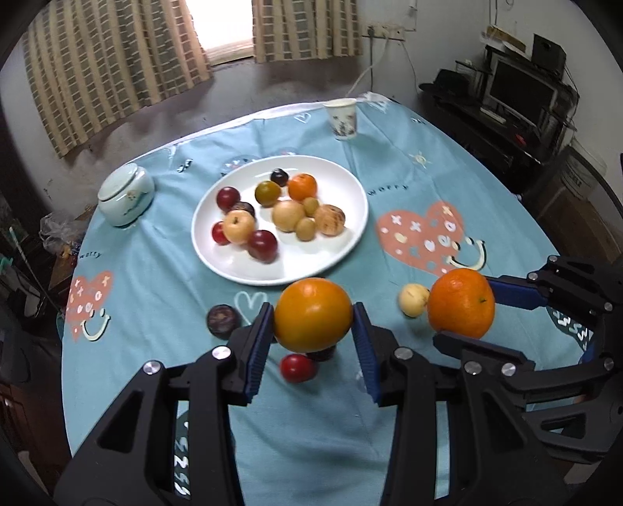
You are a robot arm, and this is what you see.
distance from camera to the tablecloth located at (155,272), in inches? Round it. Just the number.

12

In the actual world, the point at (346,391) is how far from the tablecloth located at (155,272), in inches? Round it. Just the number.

12

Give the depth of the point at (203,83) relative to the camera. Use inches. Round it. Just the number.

31

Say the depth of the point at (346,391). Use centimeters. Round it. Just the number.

21

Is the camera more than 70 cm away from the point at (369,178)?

no

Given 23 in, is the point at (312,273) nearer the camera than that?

yes

